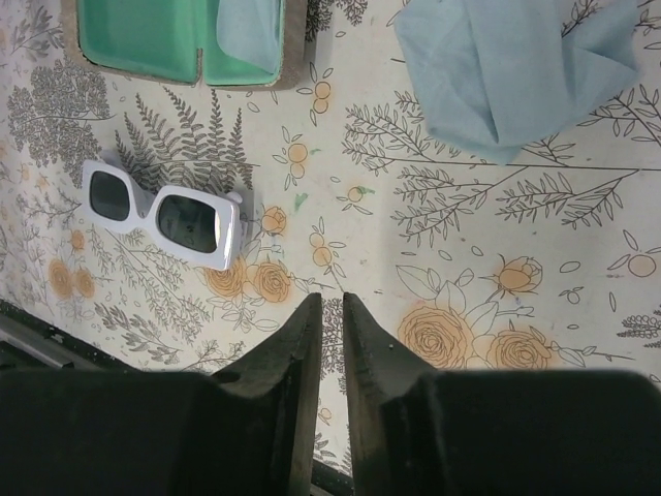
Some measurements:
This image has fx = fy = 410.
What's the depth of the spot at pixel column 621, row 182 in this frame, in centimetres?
around 16.2 cm
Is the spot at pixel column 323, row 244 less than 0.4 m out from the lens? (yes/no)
yes
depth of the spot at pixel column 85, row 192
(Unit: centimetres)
around 29.6 cm
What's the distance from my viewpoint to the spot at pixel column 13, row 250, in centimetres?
around 41.8 cm
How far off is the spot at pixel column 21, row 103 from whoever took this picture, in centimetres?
around 36.1 cm
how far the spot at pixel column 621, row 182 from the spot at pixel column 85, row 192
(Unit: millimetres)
around 329 mm
